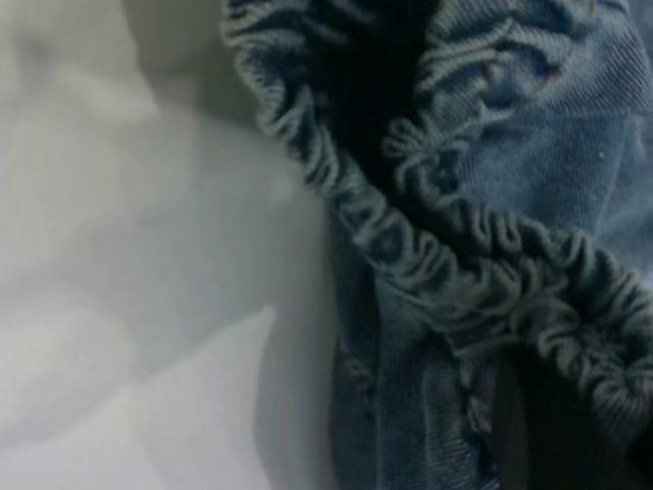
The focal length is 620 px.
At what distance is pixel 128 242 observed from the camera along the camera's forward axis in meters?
0.134

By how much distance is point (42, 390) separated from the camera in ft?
0.437

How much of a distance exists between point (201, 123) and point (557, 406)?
0.294 feet

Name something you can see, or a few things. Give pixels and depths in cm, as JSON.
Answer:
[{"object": "puckered waistband", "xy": [438, 256], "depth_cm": 12.1}]

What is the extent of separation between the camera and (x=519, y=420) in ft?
0.334

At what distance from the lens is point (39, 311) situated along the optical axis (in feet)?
0.412

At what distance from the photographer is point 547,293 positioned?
0.118 metres

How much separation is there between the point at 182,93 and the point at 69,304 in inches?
1.94

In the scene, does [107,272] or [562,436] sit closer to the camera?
[562,436]

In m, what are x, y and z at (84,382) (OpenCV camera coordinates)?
(-0.055, 0.029, 0.140)

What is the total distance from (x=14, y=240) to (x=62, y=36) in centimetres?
3.8

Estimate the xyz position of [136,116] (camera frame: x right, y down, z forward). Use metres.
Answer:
(-0.039, -0.027, 0.124)

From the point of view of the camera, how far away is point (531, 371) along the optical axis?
0.374ft

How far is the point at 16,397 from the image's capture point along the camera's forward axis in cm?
12.9

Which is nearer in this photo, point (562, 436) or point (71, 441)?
point (562, 436)

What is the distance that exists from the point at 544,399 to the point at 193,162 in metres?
0.086

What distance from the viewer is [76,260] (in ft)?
0.417
